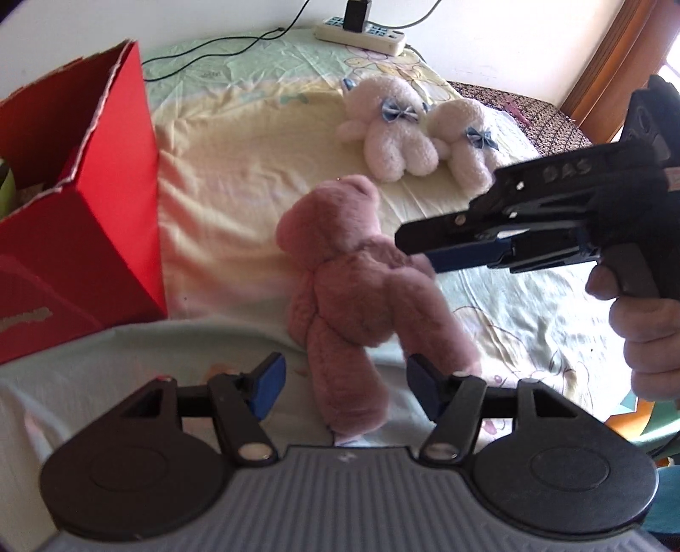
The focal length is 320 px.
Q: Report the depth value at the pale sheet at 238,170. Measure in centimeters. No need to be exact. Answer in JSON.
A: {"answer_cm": 27}
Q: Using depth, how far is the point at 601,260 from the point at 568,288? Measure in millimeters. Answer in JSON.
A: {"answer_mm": 181}
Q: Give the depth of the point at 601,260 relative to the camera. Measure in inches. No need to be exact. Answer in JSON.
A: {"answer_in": 5}
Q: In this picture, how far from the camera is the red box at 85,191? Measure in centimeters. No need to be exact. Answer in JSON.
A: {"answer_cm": 9}
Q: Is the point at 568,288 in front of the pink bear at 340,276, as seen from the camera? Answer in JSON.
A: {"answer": false}
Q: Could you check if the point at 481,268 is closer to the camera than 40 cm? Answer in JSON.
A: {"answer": true}
